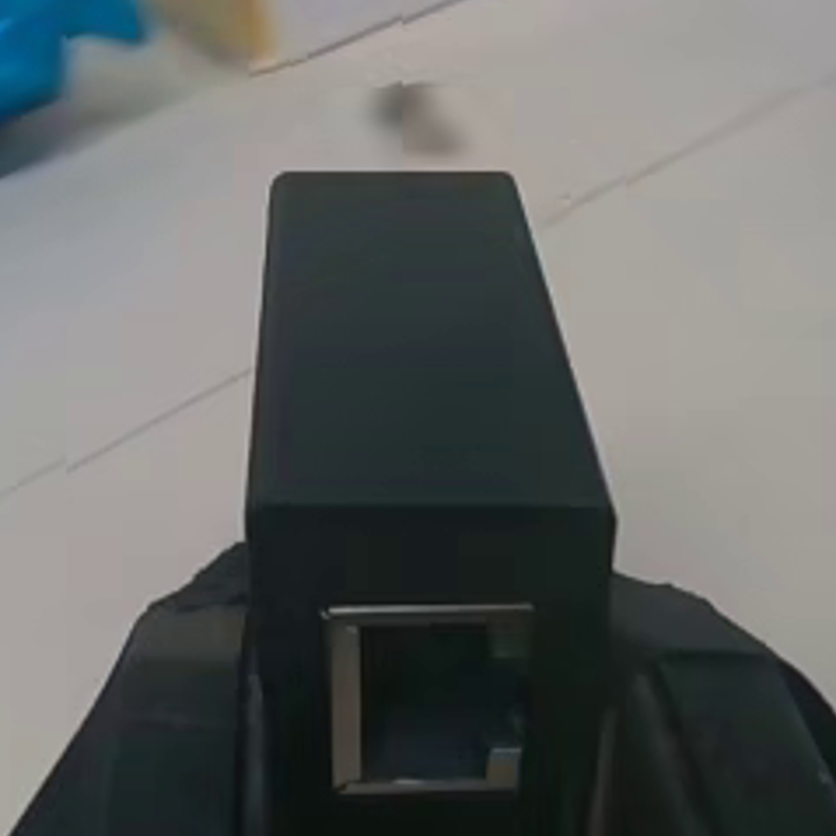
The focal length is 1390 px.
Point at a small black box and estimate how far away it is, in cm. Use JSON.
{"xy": [424, 505], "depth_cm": 7.2}
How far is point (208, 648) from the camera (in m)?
0.078
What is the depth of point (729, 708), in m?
0.072
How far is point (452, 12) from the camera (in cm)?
32.0
